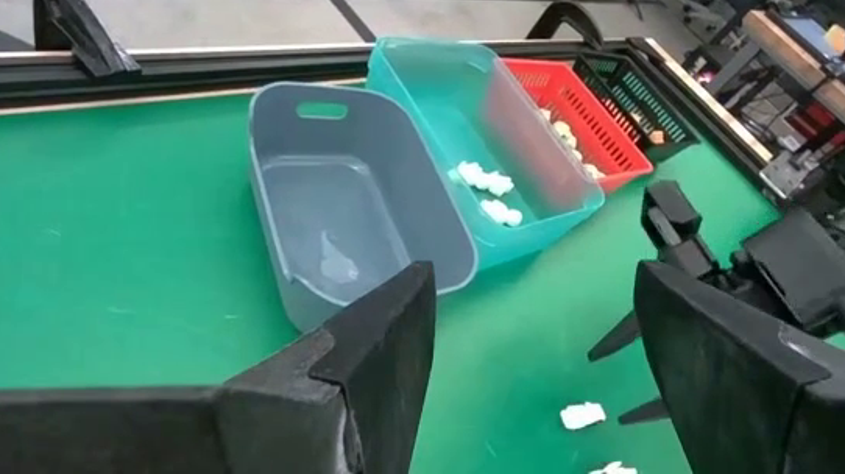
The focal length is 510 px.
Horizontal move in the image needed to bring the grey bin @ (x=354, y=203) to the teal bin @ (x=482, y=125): right.
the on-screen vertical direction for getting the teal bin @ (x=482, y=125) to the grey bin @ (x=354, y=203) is down
